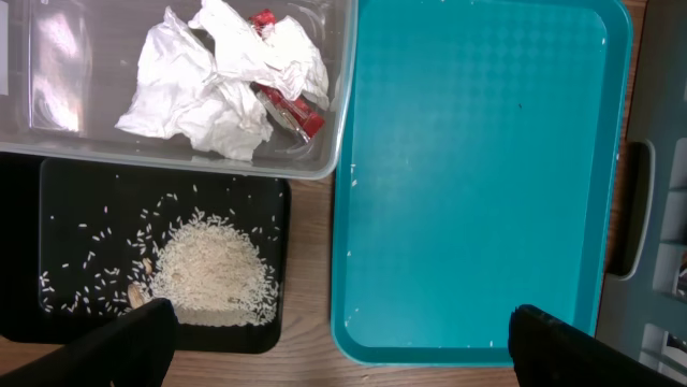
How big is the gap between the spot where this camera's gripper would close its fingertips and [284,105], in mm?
266

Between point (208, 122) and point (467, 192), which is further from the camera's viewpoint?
point (467, 192)

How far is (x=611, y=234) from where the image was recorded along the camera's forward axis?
401 mm

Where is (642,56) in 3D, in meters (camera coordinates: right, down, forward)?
(0.328, -0.152, 0.381)

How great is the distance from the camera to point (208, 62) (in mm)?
327

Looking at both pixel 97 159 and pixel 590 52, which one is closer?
pixel 97 159

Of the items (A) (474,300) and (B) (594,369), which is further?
(A) (474,300)

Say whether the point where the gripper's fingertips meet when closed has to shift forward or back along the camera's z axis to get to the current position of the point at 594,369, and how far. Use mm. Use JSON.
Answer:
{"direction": "back", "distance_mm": 30}

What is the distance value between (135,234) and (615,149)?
52.2cm

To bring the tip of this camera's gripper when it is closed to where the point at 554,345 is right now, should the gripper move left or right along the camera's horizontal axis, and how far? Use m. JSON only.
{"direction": "right", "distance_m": 0.047}

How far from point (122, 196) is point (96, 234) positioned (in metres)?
0.050

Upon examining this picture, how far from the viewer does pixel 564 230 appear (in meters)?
0.396

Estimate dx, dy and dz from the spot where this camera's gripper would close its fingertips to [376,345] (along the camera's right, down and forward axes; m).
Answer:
(0.036, 0.139, 0.302)

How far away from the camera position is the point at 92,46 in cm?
33.8

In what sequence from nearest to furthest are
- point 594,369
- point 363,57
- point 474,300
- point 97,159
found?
point 594,369, point 97,159, point 363,57, point 474,300

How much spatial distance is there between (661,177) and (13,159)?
652 millimetres

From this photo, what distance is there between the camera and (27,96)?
33.2 centimetres

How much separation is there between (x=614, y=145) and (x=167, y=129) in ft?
1.532

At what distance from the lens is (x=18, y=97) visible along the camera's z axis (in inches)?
12.92

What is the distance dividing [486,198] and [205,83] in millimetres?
317

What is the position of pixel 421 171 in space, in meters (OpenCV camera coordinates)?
(0.082, -0.025, 0.378)

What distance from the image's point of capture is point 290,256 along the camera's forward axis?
380 mm

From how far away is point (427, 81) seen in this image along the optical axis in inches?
14.47

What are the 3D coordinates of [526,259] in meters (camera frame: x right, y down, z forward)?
(0.208, 0.075, 0.398)

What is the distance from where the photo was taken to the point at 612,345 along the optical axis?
39.3 cm

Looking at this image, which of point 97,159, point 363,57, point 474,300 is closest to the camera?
point 97,159

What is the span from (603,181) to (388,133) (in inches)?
9.69
